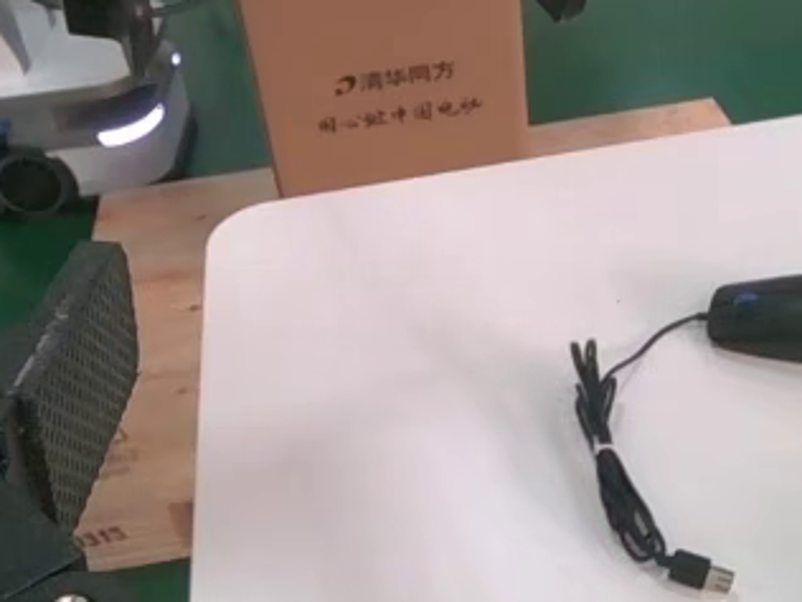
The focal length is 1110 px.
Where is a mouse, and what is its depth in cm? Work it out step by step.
Pixel: (767, 313)
Edges: (764, 357), (771, 276)
Size in the image = √((771 − 764)² + (357 − 276)²) = 81 px
Real size ≈ 5.0 cm
Distance from the camera = focal length × real size ÷ size in the image = 1110 × 5.0 ÷ 81 = 68.5 cm
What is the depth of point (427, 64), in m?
1.700
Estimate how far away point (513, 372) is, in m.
0.689
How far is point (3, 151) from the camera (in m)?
2.345
